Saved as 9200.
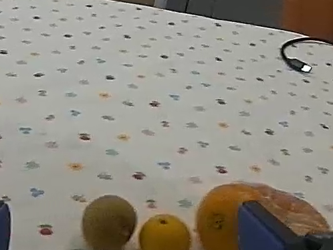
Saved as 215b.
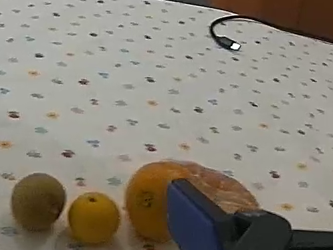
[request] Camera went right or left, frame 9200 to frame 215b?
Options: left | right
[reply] right
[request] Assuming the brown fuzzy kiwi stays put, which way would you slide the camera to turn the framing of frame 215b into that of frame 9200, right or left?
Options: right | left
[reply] left
